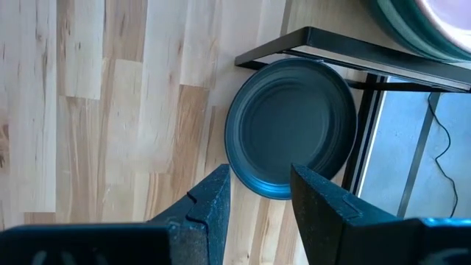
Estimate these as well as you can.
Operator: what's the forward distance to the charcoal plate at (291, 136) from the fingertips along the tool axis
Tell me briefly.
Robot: The charcoal plate: 23.1 cm.
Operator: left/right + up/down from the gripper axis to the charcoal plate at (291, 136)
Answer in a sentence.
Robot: Move the gripper 6.4 cm to the right and 7.2 cm down.
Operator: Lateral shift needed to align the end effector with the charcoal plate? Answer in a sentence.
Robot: That's 6.4 cm to the right.
